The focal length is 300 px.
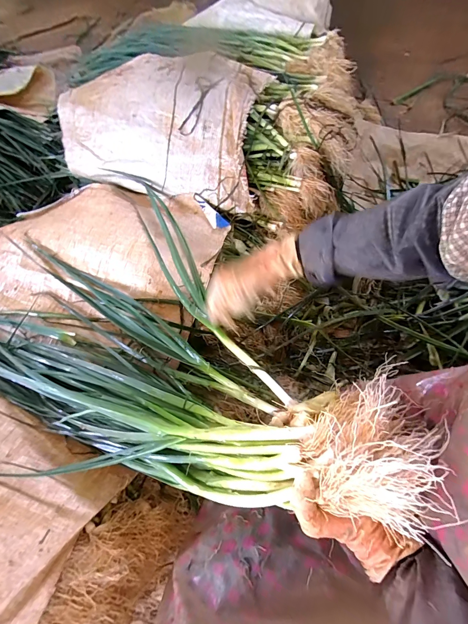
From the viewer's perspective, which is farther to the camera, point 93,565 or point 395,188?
point 395,188

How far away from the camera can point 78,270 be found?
0.690 metres

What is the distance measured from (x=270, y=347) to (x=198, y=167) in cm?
43.5

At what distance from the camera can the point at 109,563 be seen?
43.3 cm

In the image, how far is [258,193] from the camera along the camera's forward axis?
69.9cm

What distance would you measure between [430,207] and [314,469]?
0.934 ft

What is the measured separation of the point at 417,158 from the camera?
1023 mm

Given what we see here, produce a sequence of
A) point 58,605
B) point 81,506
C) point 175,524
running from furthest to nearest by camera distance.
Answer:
point 175,524
point 81,506
point 58,605

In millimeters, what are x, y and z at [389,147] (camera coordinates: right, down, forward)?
(522, -552, 1005)

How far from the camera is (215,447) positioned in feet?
1.227

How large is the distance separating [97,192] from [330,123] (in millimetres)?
592

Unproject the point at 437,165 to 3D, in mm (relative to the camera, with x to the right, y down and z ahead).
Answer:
(693, -499, 1024)

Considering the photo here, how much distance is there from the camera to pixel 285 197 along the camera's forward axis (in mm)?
686

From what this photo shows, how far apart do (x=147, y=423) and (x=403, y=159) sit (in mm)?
1139

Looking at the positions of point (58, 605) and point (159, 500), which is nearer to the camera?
point (58, 605)

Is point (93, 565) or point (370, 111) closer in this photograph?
point (93, 565)

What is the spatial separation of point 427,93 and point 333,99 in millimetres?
1071

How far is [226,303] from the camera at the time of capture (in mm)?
453

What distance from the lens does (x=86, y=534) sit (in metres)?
0.443

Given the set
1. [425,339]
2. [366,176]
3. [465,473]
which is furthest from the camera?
[366,176]

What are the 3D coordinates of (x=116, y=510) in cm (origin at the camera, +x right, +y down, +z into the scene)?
(-18.3, 31.0, 46.7)

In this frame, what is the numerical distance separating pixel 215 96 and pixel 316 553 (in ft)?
2.682

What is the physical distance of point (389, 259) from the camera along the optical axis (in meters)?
0.346
